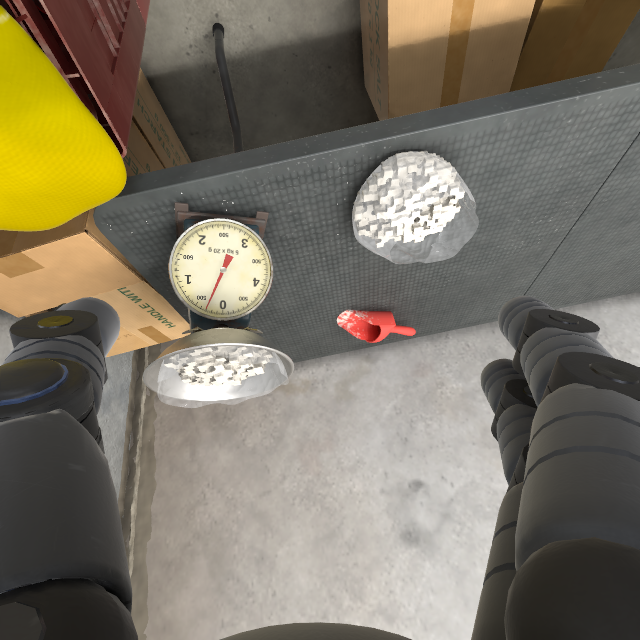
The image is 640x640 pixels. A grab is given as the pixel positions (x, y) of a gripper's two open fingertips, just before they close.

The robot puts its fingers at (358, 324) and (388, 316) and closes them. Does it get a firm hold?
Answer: No

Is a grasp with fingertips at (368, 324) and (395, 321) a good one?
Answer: Yes

